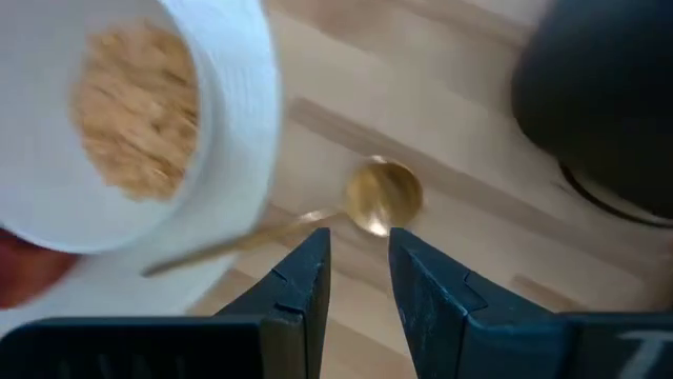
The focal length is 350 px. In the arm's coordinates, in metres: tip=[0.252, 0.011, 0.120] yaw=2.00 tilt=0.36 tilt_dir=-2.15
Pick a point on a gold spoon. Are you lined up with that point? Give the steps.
Gold spoon: pixel (382, 205)
Spot straight below the gripper: (389, 205)
Offset right in the image ≈ -0.004 m
Offset up in the image ≈ 0.000 m
Image right, in the arm's axes = (cos(yaw), sin(yaw)) = (cos(2.00), sin(2.00)) = (-0.416, 0.909)
Image up, in the arm's axes = (-sin(yaw), cos(yaw)) = (-0.909, -0.416)
Move = offset right × image right + offset up × image up = -0.004 × (-0.416, 0.909) + 0.000 × (-0.909, -0.416) = (0.002, -0.004) m
Target = tip + move = (0.252, 0.011) + (0.002, -0.004) = (0.254, 0.007) m
Distance to move = √(0.002² + (-0.004)²) = 0.004 m
Lined up (within 0.02 m)? 0.004 < 0.02, so yes
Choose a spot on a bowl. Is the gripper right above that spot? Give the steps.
Bowl: pixel (70, 214)
Spot straight below the gripper: (389, 205)
Offset right in the image ≈ -0.179 m
Offset up in the image ≈ 0.000 m
Image right, in the arm's axes = (cos(yaw), sin(yaw)) = (cos(2.00), sin(2.00)) = (-0.416, 0.909)
Image up, in the arm's axes = (-sin(yaw), cos(yaw)) = (-0.909, -0.416)
Move = offset right × image right + offset up × image up = -0.179 × (-0.416, 0.909) + 0.000 × (-0.909, -0.416) = (0.074, -0.163) m
Target = tip + move = (0.252, 0.011) + (0.074, -0.163) = (0.326, -0.152) m
Distance to move = √(0.074² + (-0.163)²) = 0.179 m
Lined up (within 0.02 m)? 0.179 ≥ 0.02, so no
